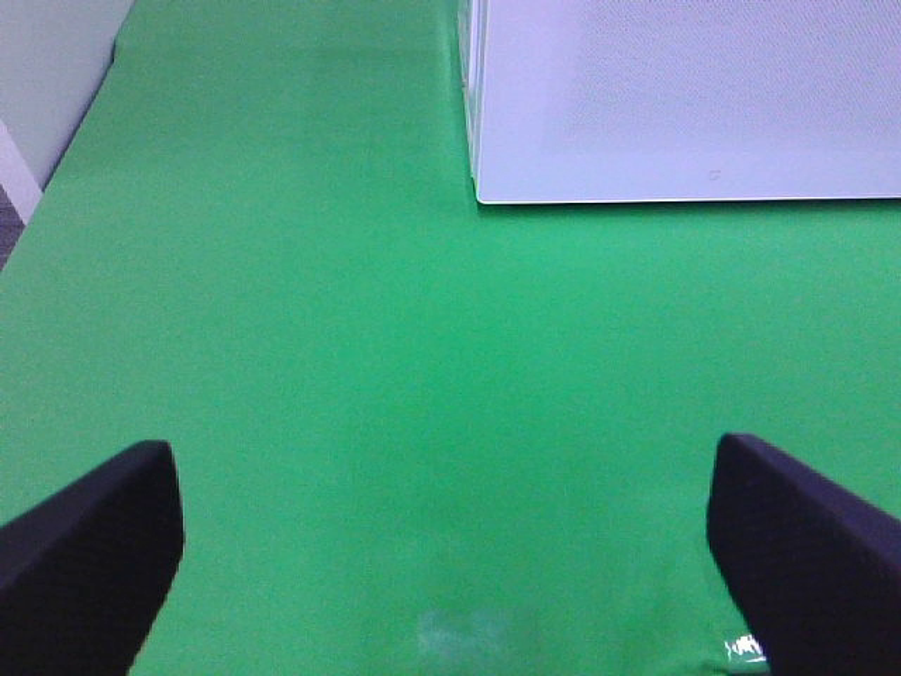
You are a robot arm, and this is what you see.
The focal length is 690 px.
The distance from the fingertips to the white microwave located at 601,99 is 41.6 cm.
